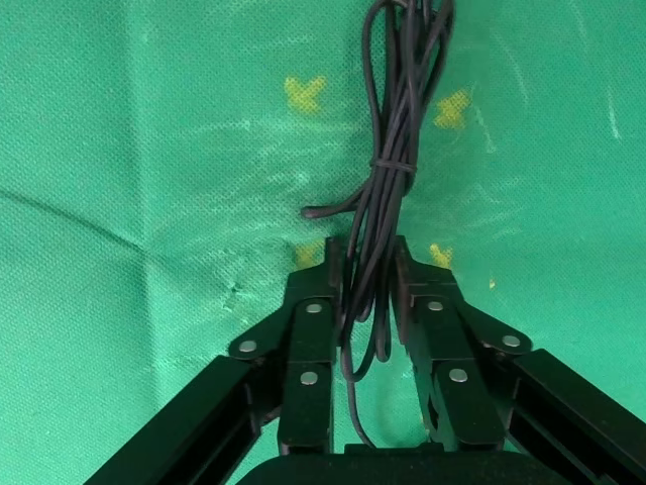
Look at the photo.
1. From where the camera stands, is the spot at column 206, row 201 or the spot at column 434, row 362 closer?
the spot at column 434, row 362
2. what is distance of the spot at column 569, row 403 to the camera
roughly 79mm
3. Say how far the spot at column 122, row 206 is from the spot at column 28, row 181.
roughly 30mm
